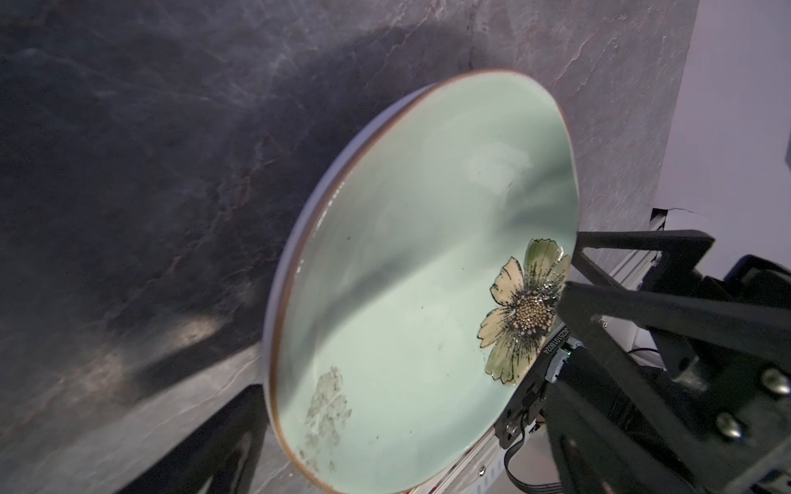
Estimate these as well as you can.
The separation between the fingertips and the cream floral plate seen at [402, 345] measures 2.0 in.
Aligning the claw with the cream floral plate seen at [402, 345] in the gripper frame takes 0.1 in to the right and 0.8 in down.
